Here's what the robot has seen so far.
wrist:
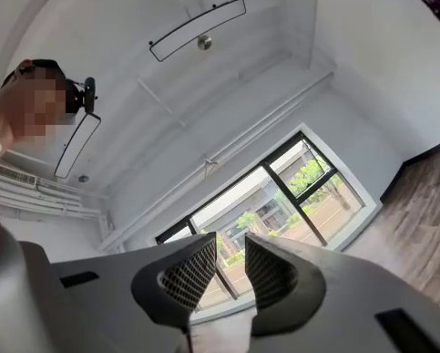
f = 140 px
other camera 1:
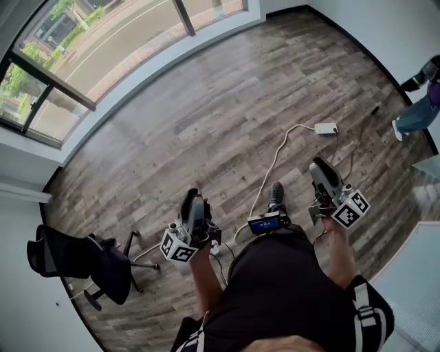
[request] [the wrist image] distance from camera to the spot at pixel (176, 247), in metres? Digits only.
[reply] 0.08
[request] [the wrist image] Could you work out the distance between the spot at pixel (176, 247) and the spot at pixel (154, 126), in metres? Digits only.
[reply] 2.52
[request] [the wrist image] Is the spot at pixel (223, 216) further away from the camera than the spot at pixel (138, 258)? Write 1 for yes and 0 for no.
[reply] 1
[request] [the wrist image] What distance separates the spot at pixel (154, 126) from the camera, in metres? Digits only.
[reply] 2.16
